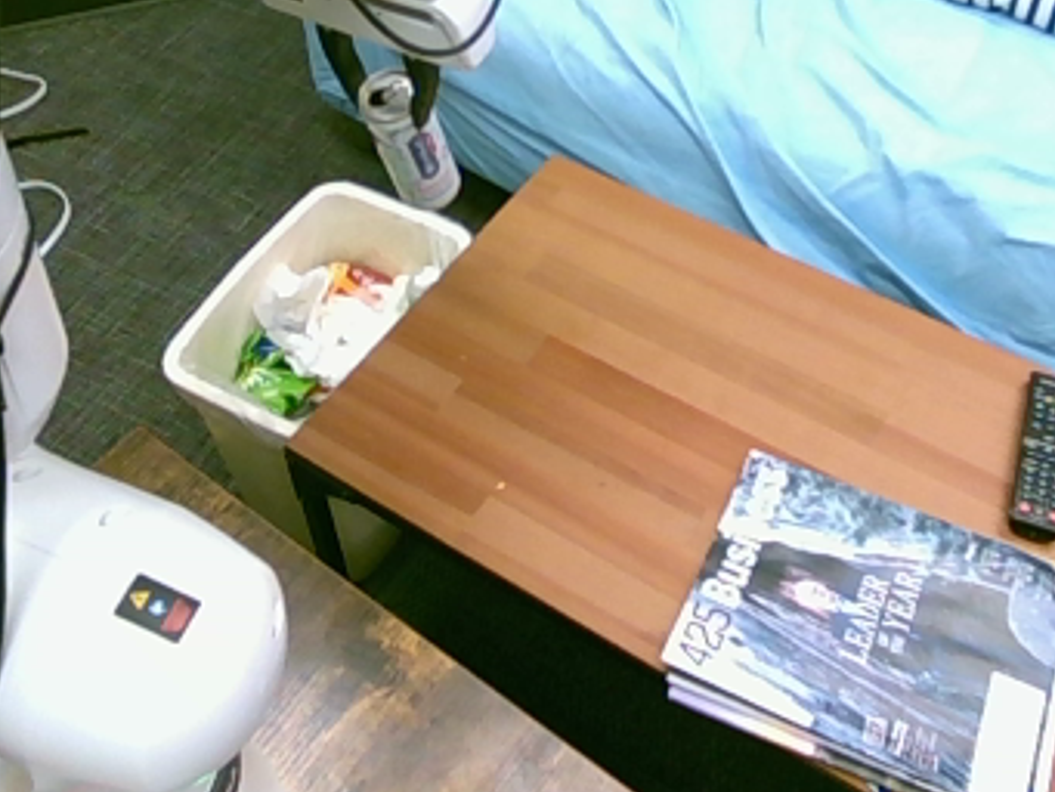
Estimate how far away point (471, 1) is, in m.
0.868
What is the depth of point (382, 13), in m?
0.903
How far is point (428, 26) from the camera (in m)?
0.887
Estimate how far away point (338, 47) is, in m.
0.976
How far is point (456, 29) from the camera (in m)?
0.866
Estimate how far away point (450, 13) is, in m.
0.855
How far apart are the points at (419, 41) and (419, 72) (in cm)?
4.5
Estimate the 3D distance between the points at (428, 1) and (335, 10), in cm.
10.8
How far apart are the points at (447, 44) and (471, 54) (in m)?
0.020
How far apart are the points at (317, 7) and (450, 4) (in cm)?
13.7
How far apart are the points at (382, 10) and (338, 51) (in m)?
0.092
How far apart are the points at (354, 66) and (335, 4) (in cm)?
8.1
